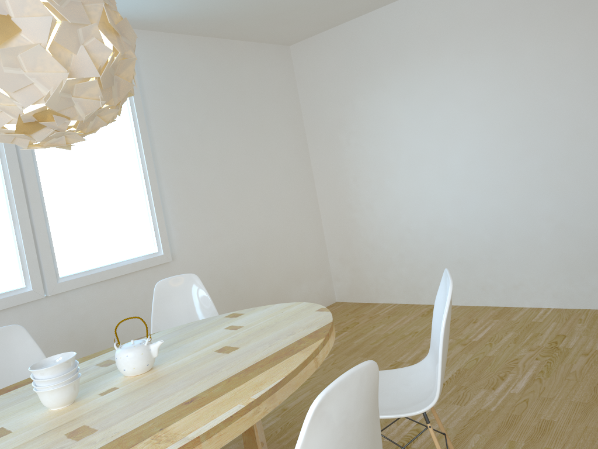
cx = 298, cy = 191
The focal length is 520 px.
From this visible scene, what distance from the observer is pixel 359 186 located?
198 inches

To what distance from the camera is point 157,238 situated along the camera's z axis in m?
3.89

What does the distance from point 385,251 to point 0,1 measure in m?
4.03

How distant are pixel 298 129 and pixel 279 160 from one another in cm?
47

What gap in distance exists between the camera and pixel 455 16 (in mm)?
4174

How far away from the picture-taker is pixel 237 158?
4.62 meters

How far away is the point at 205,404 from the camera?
155cm

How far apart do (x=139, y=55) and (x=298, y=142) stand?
184cm

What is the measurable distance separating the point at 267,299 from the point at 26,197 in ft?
7.32

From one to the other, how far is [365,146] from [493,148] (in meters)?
1.21

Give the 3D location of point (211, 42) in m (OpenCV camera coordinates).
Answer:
(-0.77, -1.32, 4.56)

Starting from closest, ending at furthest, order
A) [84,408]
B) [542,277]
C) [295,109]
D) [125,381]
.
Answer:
[84,408] < [125,381] < [542,277] < [295,109]

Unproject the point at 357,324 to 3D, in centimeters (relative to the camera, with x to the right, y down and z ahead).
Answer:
(51, 115, 449)

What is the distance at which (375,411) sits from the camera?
4.18 feet

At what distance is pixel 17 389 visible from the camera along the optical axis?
80.3 inches

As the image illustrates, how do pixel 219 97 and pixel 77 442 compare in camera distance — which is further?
pixel 219 97

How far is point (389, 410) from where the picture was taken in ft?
6.15

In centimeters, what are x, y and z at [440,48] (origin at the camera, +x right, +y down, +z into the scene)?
(117, -119, 430)

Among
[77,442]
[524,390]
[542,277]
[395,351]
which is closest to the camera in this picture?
[77,442]

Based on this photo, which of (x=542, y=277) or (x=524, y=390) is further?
(x=542, y=277)

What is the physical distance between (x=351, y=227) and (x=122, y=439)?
12.7ft

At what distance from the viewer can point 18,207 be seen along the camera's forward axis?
10.4ft

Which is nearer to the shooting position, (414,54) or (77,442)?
(77,442)
